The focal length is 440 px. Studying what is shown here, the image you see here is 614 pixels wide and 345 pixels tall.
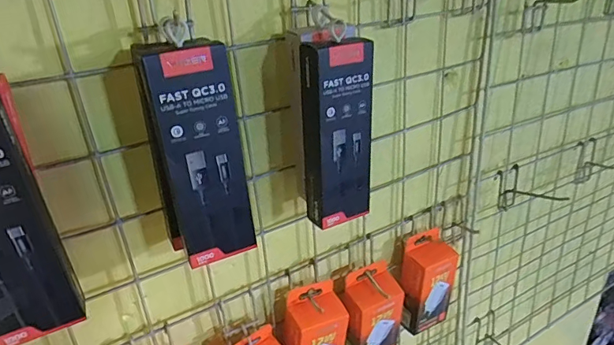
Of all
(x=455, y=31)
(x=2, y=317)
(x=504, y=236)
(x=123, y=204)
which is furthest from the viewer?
(x=504, y=236)

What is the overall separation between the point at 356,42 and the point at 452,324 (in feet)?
1.667

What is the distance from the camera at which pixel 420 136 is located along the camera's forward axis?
49.4 cm

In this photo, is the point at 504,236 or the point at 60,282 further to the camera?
the point at 504,236

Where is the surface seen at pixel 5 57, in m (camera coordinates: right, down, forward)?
(-0.190, -0.073, 0.281)

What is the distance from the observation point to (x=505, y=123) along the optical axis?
55.4 centimetres

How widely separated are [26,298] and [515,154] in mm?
596

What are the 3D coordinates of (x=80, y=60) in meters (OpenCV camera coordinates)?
(-0.153, -0.076, 0.300)

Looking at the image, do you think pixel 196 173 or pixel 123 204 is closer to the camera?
pixel 196 173

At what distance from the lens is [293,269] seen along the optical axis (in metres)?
0.473

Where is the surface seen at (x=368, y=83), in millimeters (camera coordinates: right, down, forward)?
(47, -69, 344)

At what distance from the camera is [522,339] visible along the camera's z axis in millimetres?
761

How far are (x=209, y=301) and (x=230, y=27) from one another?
0.828 ft

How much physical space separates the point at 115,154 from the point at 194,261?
10.4cm

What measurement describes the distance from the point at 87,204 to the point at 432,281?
37.7 cm

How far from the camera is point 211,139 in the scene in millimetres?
293

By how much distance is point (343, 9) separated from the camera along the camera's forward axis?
1.291 ft

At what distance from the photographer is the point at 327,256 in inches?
19.37

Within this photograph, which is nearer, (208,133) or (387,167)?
(208,133)

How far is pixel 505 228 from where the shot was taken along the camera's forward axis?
68.9cm

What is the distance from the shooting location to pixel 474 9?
45.7 cm

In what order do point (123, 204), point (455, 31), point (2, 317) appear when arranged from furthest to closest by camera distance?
point (455, 31)
point (123, 204)
point (2, 317)

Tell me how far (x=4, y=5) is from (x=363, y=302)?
39.7 cm
